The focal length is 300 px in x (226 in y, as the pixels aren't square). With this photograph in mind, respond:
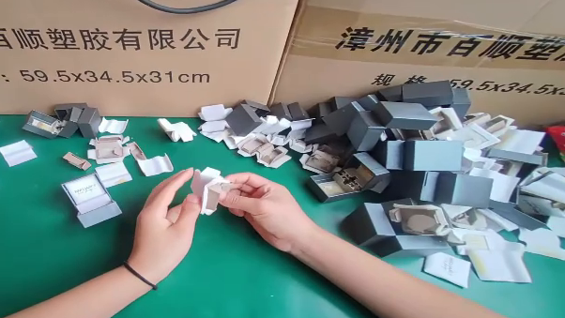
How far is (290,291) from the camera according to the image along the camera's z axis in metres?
0.330

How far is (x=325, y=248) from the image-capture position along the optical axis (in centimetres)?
32.1

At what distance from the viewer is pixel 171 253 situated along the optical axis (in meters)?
0.273

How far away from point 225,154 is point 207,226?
0.560 feet

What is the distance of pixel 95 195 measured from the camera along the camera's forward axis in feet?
1.088

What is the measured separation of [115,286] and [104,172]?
0.209m

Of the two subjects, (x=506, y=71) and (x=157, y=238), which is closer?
(x=157, y=238)

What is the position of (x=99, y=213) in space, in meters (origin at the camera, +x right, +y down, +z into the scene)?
(-0.200, 0.082, 0.293)

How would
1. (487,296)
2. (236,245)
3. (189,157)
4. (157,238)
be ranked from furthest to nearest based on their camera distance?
1. (189,157)
2. (487,296)
3. (236,245)
4. (157,238)

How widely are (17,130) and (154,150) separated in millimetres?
237

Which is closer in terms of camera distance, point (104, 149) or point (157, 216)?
point (157, 216)

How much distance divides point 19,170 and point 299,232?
394 millimetres

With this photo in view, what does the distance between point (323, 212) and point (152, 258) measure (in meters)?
0.244

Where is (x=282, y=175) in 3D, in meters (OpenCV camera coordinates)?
(-0.003, 0.031, 0.456)

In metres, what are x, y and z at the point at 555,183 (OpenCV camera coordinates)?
(0.304, 0.038, 0.461)

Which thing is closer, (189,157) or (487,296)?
(487,296)

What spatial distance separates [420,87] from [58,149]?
20.78 inches

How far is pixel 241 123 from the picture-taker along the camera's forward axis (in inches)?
18.74

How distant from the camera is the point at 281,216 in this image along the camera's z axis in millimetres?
316

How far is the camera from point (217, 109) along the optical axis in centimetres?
48.1

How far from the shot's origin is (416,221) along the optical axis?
0.383 m

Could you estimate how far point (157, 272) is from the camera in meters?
0.265

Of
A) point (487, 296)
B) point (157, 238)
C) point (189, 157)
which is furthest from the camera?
point (189, 157)
